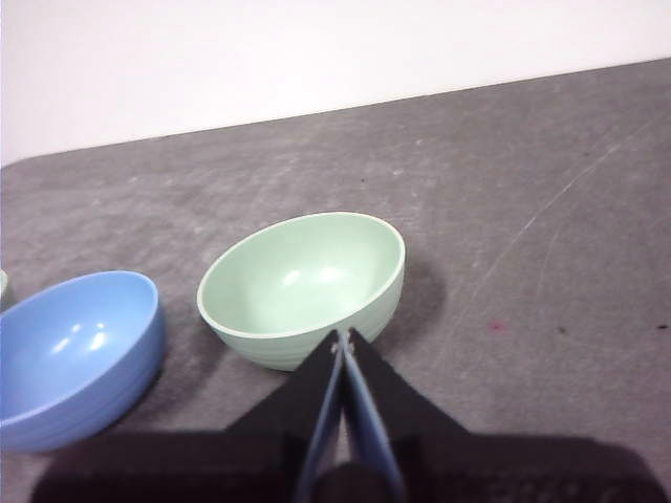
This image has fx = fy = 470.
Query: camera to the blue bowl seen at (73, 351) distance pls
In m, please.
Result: 0.352 metres
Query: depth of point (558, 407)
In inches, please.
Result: 9.5 inches
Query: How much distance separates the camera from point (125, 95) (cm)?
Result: 82.6 centimetres
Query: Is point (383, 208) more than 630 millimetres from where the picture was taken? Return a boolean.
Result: false
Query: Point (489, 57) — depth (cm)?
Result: 67.0 centimetres
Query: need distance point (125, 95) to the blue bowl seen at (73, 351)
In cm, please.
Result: 61.2 centimetres
